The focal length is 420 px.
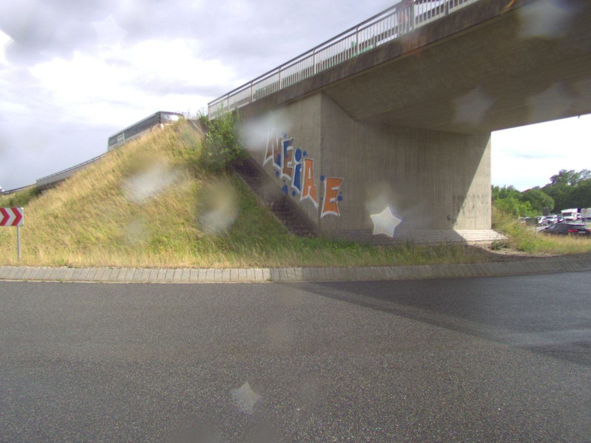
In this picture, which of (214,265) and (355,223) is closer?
(214,265)

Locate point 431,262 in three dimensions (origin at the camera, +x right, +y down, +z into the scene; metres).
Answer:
(3.39, 1.01, 11.16)

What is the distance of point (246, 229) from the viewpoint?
14168 millimetres

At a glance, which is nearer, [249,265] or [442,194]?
[249,265]

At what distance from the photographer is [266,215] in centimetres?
1524

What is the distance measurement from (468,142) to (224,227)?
1362cm

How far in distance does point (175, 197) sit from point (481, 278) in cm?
1042

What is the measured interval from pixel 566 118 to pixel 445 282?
12.6 metres

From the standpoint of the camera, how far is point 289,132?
17.3m

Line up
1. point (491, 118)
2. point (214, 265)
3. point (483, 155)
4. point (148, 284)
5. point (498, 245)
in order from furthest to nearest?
point (483, 155) → point (498, 245) → point (491, 118) → point (214, 265) → point (148, 284)

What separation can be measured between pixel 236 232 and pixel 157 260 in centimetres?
422

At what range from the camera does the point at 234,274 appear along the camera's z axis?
9.09m

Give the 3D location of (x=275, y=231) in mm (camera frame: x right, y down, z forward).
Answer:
(-712, 332, 14382)

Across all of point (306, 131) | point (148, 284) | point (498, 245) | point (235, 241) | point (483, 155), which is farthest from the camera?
point (483, 155)

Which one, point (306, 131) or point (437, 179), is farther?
point (437, 179)

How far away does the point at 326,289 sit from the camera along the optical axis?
8.70 meters

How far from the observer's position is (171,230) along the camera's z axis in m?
13.9

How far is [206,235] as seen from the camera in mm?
13697

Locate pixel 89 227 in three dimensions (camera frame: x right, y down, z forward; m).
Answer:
(-7.33, 0.22, 14.32)

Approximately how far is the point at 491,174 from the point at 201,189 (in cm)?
1509

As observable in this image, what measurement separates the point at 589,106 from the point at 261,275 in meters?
14.2

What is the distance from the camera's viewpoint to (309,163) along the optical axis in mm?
16385

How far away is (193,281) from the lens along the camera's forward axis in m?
8.83
